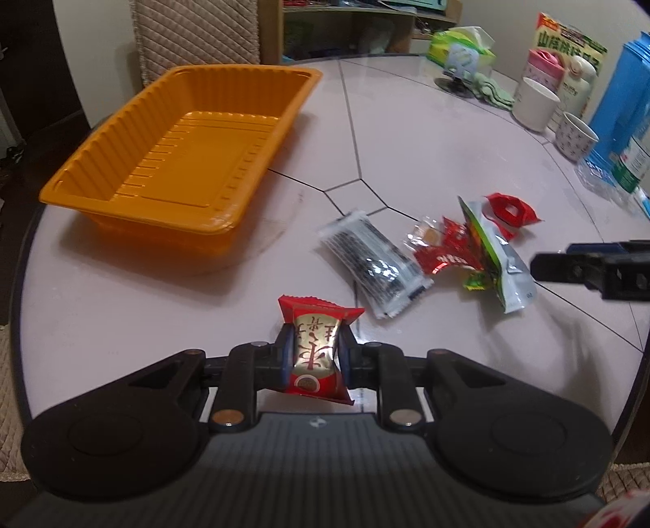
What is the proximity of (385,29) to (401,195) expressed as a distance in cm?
118.0

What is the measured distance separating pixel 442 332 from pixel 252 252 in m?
0.164

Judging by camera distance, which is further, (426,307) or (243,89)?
(243,89)

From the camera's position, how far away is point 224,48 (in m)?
0.838

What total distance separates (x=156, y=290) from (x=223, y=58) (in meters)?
0.992

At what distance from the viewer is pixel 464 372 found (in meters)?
0.079

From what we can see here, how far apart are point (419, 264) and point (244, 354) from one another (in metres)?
0.169

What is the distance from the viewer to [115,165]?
0.267m

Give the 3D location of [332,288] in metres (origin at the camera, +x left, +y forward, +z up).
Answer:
(-0.011, 0.231, -0.024)

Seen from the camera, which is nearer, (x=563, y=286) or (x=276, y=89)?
(x=563, y=286)

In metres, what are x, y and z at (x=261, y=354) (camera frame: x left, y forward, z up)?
(0.020, 0.106, -0.035)

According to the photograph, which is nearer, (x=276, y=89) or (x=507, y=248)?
(x=507, y=248)

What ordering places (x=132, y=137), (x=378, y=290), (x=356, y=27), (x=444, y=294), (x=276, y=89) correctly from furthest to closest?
(x=356, y=27) > (x=276, y=89) > (x=132, y=137) > (x=444, y=294) > (x=378, y=290)

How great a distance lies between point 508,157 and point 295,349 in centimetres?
41.5

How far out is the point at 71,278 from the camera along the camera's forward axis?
21.7 centimetres

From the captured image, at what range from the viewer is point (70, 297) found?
0.679ft

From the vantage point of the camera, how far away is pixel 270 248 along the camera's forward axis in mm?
249

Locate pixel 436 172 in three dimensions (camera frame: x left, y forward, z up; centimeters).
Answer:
(-13.7, 32.3, 9.8)

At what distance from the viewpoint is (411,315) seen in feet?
0.725

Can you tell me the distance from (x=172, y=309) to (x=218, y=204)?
0.355 feet

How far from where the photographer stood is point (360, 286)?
8.61 inches

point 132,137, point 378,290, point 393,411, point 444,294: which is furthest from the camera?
point 132,137

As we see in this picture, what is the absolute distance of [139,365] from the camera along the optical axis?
18.4cm
